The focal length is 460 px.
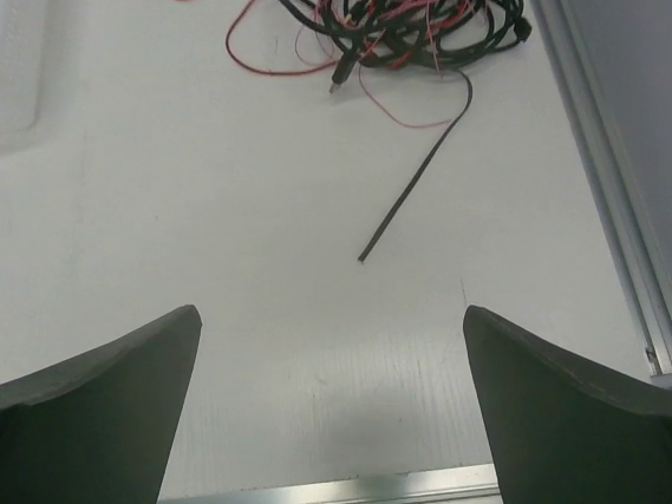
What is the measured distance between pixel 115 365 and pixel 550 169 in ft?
1.462

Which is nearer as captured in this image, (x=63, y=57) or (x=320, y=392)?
(x=320, y=392)

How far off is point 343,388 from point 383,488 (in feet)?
0.280

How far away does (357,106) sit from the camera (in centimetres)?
48.7

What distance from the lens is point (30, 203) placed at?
485 mm

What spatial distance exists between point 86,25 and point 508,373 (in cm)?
64.3

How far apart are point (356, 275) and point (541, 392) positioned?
0.335m

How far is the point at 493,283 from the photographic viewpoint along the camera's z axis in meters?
0.415

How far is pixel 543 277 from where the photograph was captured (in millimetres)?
412

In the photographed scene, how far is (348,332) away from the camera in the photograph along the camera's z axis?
412mm

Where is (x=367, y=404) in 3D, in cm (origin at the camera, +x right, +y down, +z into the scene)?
(2.7, 13.0, 39.1)

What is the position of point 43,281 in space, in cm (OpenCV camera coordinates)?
(-29.3, 3.0, 45.4)

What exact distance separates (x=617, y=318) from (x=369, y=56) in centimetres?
34.3

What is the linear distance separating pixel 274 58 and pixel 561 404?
50.8 centimetres

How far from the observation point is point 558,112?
46.5cm

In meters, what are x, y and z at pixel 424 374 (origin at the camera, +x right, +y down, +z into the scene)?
(0.076, 0.106, 0.394)

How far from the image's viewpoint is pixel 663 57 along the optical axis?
0.414m

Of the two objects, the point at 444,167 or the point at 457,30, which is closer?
the point at 444,167

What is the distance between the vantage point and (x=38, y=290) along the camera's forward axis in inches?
17.78

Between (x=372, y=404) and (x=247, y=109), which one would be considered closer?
(x=372, y=404)

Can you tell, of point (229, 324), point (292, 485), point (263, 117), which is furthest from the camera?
point (263, 117)

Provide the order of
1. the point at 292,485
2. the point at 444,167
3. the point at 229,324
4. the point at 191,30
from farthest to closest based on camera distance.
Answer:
the point at 191,30, the point at 444,167, the point at 229,324, the point at 292,485

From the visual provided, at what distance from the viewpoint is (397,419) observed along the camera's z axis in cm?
38.5
